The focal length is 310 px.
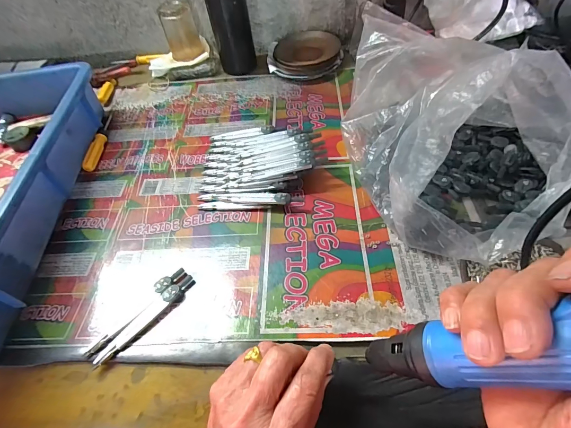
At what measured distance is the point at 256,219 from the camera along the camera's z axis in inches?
14.42

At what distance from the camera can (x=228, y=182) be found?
1.270ft

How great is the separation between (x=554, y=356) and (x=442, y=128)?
267mm

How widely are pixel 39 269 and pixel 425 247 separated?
41.9cm

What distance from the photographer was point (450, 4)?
444mm

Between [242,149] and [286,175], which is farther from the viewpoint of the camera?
[242,149]

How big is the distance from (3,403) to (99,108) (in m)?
0.406

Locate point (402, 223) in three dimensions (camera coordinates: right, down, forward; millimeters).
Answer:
(121, 10, 314)

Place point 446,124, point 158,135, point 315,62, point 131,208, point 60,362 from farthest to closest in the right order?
point 315,62 > point 158,135 > point 131,208 > point 446,124 > point 60,362

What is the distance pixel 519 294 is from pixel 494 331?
1.9cm

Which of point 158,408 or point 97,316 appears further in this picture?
point 97,316

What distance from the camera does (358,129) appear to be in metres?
0.394

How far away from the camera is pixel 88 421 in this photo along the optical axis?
251 mm

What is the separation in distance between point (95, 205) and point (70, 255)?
0.242 ft

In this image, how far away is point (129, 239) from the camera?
1.197 ft

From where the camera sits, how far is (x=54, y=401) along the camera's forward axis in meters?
0.262

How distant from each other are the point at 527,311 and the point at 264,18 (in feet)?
2.017

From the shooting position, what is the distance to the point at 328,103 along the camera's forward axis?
0.492 m

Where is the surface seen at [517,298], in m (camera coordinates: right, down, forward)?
(0.096, 0.035, 0.124)

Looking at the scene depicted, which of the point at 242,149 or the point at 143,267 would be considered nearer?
the point at 143,267

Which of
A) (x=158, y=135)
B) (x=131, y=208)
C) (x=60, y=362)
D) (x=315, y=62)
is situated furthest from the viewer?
(x=315, y=62)

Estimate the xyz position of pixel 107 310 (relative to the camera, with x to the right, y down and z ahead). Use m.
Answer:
(-0.176, 0.096, 0.305)

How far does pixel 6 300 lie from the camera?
297mm
